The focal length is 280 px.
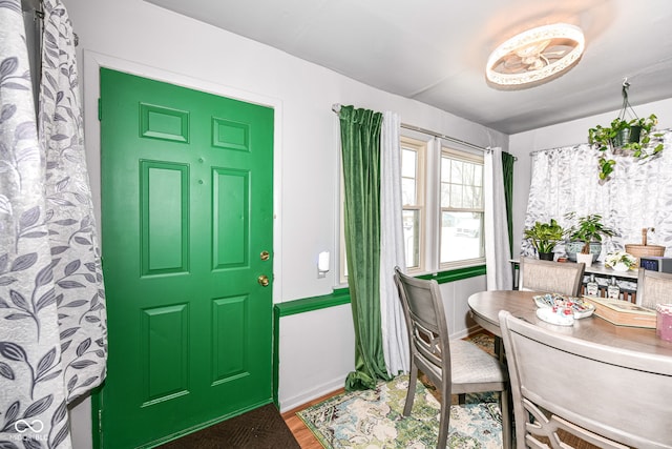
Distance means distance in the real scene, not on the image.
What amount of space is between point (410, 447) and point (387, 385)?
62 centimetres

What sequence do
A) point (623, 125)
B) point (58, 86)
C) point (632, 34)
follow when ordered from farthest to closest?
1. point (623, 125)
2. point (632, 34)
3. point (58, 86)

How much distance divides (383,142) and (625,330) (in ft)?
6.16

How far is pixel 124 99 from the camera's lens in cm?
149

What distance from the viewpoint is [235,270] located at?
183 cm

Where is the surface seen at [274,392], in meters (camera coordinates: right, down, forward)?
(-0.43, 1.18, 1.97)

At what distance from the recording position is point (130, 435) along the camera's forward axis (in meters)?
1.55

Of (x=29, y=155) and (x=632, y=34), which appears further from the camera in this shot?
(x=632, y=34)

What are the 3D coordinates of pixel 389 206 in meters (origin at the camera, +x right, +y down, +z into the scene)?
(0.46, -0.15, 2.44)

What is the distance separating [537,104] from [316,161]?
2386mm

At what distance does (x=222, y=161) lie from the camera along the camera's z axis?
1762 millimetres

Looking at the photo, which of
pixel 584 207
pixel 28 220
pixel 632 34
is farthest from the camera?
pixel 584 207

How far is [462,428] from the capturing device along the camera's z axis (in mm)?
1796

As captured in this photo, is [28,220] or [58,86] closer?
[28,220]

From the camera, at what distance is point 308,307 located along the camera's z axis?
2043 mm

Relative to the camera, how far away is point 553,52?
1839mm

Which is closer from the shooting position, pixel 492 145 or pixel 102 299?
pixel 102 299

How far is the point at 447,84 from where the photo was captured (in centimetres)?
244

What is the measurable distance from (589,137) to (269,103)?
3093mm

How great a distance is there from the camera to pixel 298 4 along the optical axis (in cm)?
153

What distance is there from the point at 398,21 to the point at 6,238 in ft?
6.39

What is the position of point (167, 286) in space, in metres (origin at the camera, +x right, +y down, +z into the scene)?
(-0.97, 0.36, 1.62)

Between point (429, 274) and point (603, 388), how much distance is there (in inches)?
86.1
